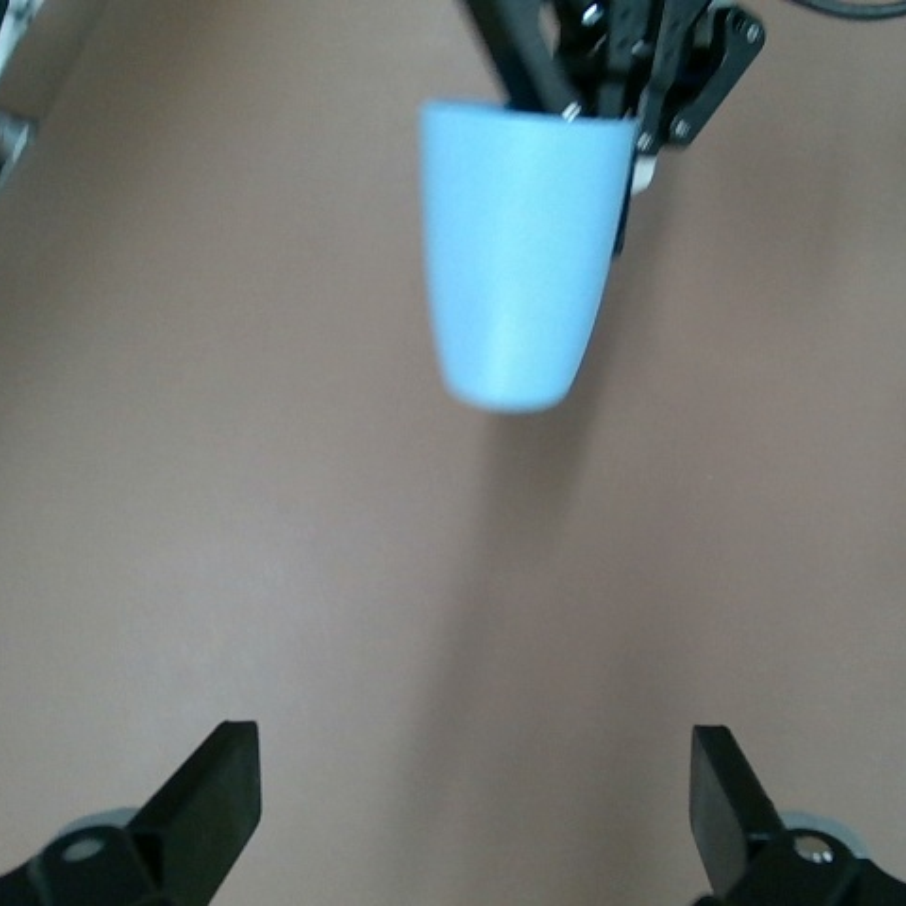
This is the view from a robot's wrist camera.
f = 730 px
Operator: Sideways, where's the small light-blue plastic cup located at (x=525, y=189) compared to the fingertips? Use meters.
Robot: Right: 0.01 m
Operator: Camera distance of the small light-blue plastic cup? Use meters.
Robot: Roughly 0.30 m
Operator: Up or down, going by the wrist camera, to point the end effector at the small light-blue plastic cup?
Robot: Up
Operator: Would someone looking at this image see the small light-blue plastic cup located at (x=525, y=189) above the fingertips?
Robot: Yes
